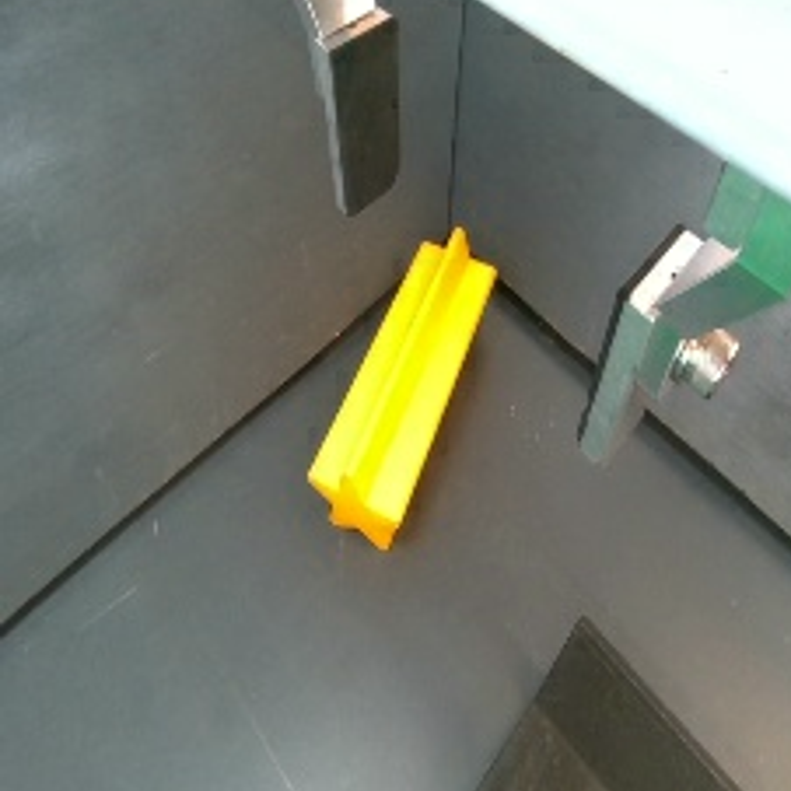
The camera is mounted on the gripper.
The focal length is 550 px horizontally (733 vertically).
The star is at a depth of 29.7 cm.
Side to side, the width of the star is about 5.4 cm.
